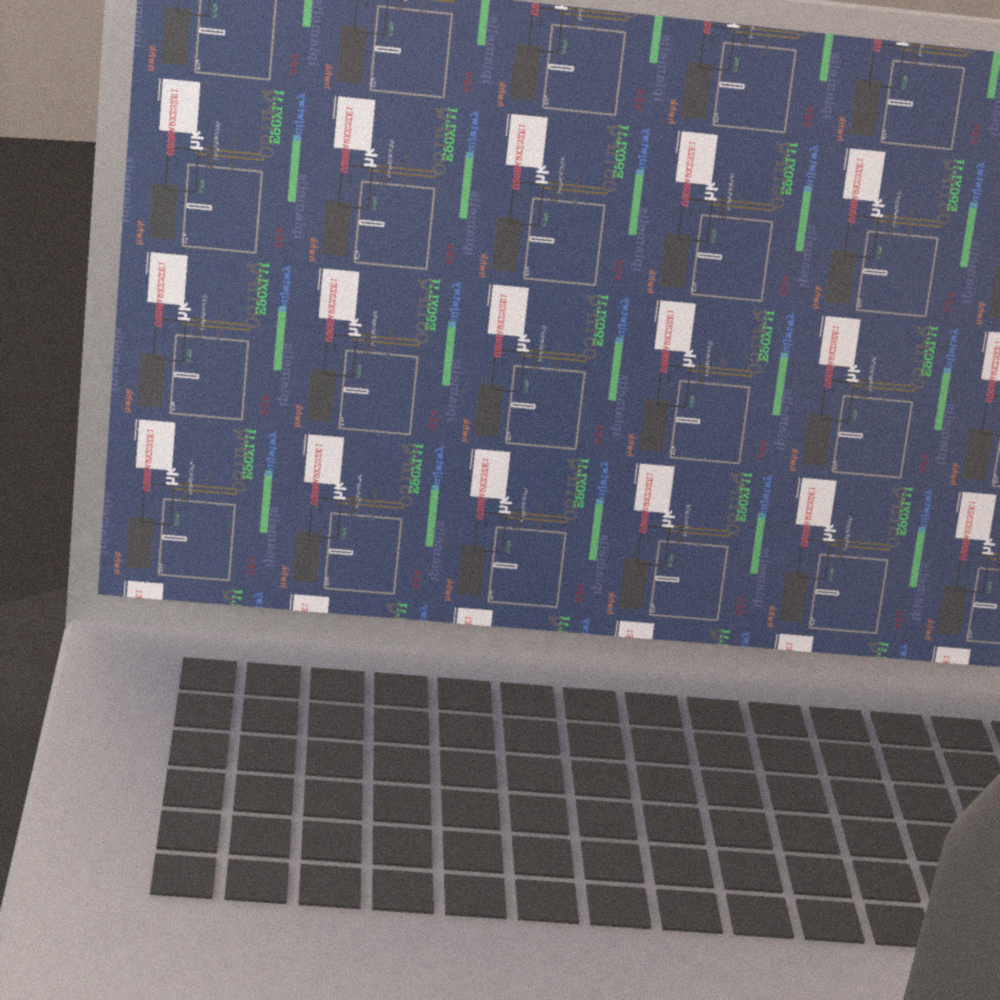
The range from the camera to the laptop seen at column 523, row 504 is 70.5 centimeters.
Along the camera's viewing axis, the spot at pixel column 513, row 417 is 69.8 centimeters out.
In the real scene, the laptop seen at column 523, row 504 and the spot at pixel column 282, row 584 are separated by 7.7 centimeters, point to point.
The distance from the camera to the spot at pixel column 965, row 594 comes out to 72.3 centimeters.
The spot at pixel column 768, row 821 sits 65.7 centimeters from the camera.
